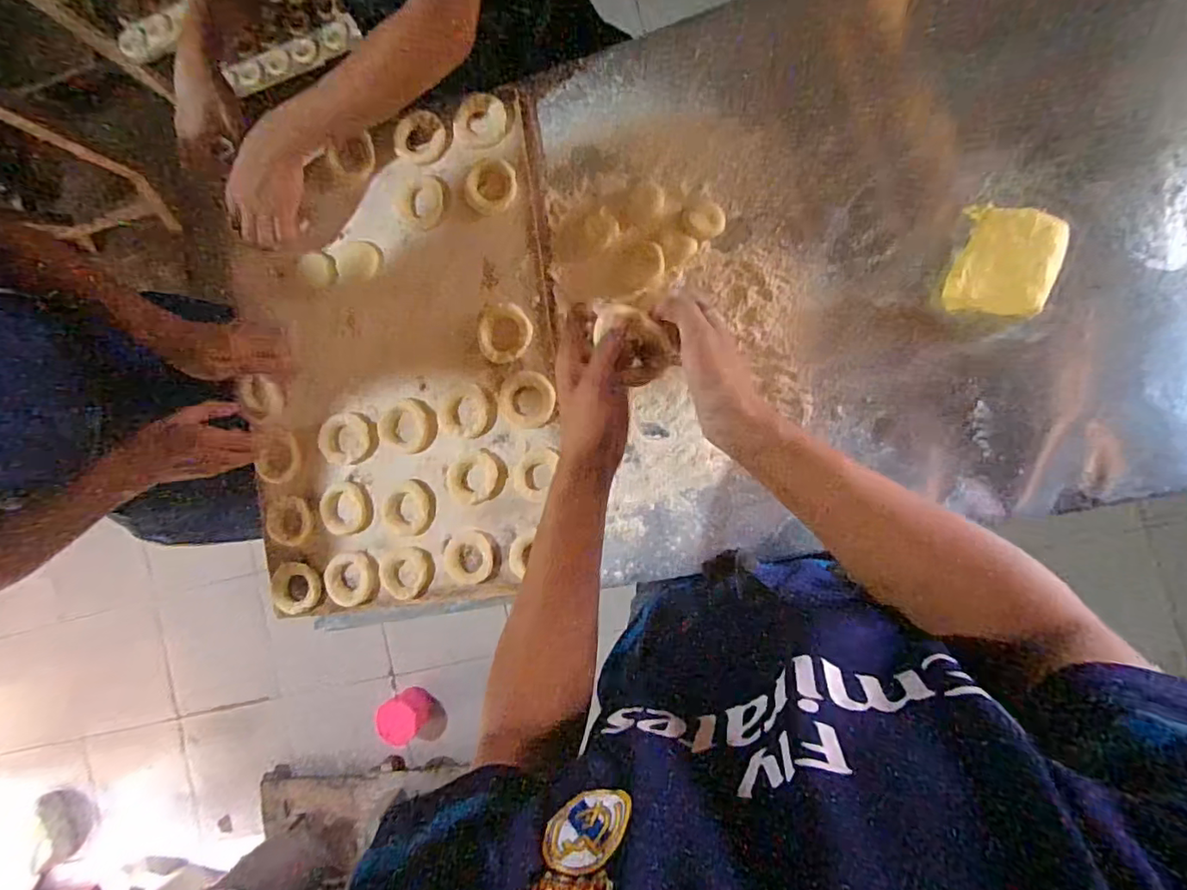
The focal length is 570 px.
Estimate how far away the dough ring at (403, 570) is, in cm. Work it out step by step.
Edges: (378, 571), (434, 571)
Actual size ≈ 6.9 cm
Size in pixels = 434 - 378 = 56 px
Distance from the camera = focal length · actual size / size in pixels = 570 · 6.9 / 56 = 70.2 cm
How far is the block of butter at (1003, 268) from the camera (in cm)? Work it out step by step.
Edges: (949, 262), (1064, 262)
Actual size ≈ 12.0 cm
Size in pixels = 1064 - 949 = 115 px
Distance from the camera = focal length · actual size / size in pixels = 570 · 12.0 / 115 = 59.5 cm
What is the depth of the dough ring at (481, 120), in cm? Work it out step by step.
Edges: (453, 121), (509, 121)
Actual size ≈ 6.7 cm
Size in pixels = 509 - 453 = 56 px
Distance from the camera = focal length · actual size / size in pixels = 570 · 6.7 / 56 = 68.2 cm
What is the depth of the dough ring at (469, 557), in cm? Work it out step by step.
Edges: (470, 529), (470, 585)
Actual size ≈ 6.9 cm
Size in pixels = 585 - 529 = 56 px
Distance from the camera = focal length · actual size / size in pixels = 570 · 6.9 / 56 = 70.2 cm
